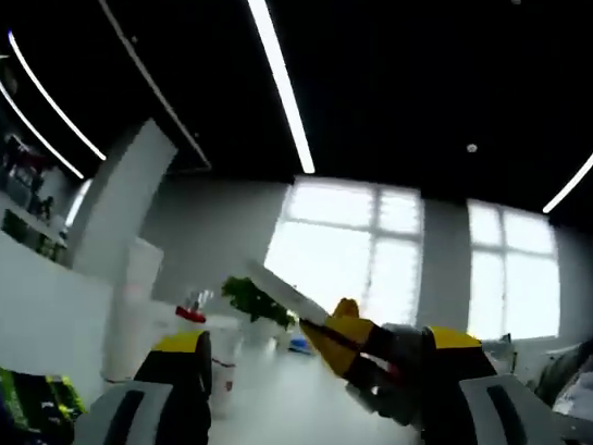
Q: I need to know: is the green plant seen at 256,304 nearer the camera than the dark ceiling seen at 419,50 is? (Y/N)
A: Y
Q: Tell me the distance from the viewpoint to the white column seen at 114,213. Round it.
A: About 2.0 metres from the camera.
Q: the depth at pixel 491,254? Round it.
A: The depth is 2.0 metres.
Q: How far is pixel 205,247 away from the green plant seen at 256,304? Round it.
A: Roughly 2.1 metres in a straight line.
